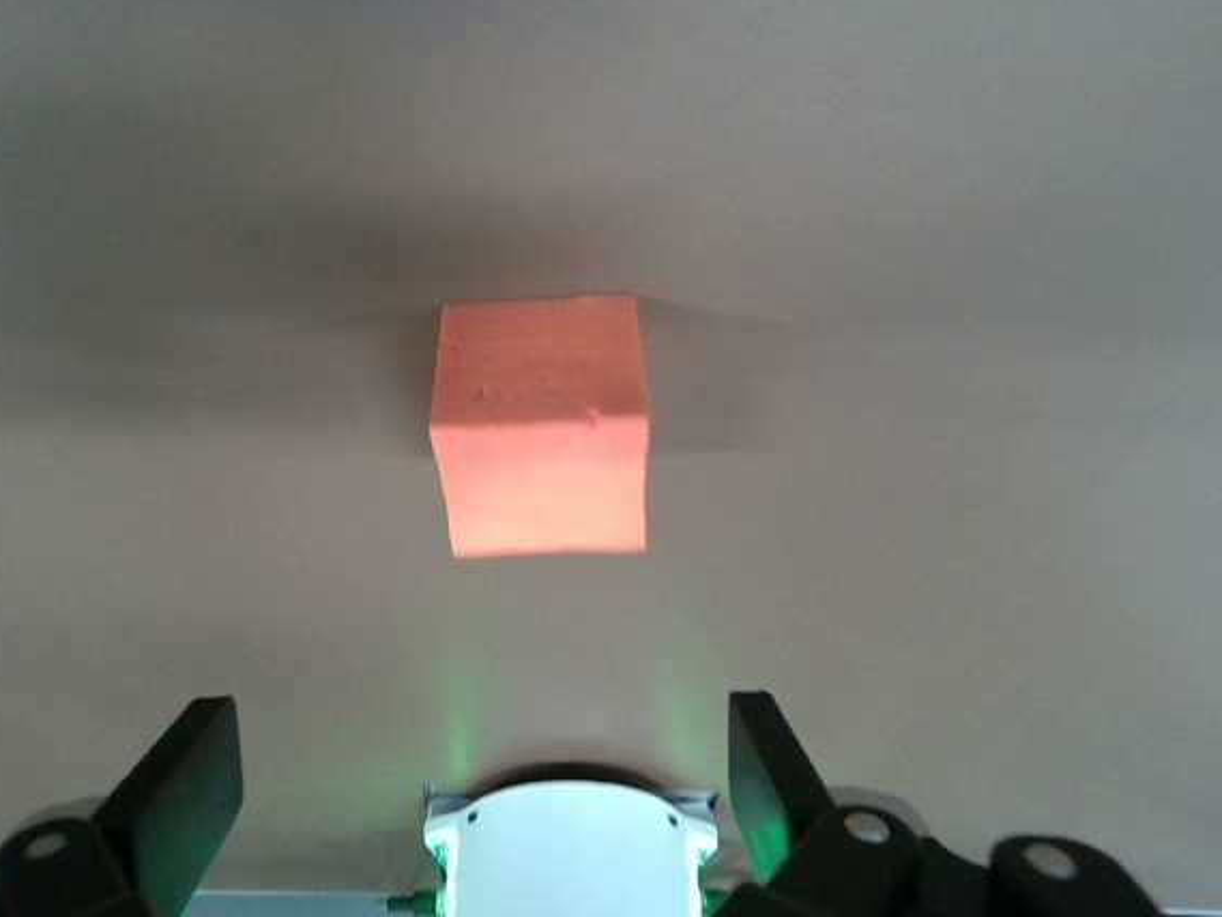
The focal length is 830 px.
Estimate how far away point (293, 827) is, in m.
0.576
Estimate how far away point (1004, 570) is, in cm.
36.8
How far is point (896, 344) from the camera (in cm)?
28.6
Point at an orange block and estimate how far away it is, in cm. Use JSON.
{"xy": [542, 400], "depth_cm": 23.6}
